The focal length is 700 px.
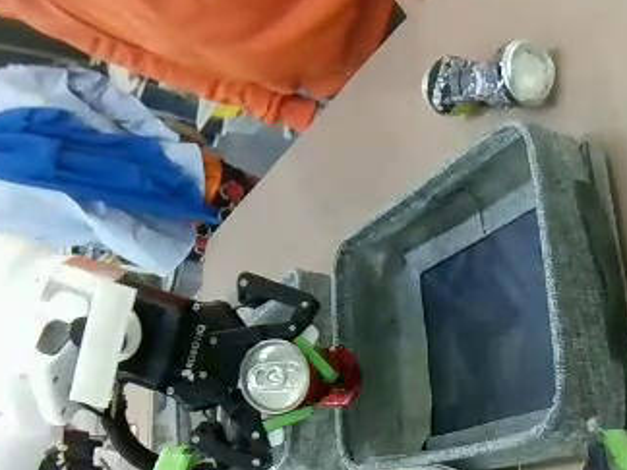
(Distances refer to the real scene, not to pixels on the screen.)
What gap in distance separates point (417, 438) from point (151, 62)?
0.677m

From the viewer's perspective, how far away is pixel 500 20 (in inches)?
25.26

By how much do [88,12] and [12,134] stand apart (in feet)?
2.043

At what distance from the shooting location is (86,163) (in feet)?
4.771

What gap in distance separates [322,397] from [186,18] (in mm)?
615

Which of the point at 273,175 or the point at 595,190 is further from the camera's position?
the point at 273,175

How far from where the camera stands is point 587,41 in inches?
20.74

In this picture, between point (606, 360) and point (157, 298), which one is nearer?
point (606, 360)

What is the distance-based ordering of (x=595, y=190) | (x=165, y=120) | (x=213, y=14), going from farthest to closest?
(x=165, y=120) → (x=213, y=14) → (x=595, y=190)

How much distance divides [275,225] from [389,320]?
46.9 cm

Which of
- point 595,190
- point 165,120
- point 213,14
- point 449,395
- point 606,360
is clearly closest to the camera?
point 606,360

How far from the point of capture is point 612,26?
49.9 cm

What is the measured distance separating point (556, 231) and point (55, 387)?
0.338 m

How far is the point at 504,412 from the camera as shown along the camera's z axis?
1.750 feet

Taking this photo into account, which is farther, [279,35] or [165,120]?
[165,120]

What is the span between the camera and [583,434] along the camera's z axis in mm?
400

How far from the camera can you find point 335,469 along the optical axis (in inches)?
27.01

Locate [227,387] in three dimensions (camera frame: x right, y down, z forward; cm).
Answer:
(-6.2, 10.7, 48.4)

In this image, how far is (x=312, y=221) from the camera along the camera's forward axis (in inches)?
38.94

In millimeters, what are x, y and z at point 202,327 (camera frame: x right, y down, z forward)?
(-80, 66, 495)

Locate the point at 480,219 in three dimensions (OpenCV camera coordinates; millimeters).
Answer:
(145, -14, 598)

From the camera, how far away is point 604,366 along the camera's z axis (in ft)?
1.353

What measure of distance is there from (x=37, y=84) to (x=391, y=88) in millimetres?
1063
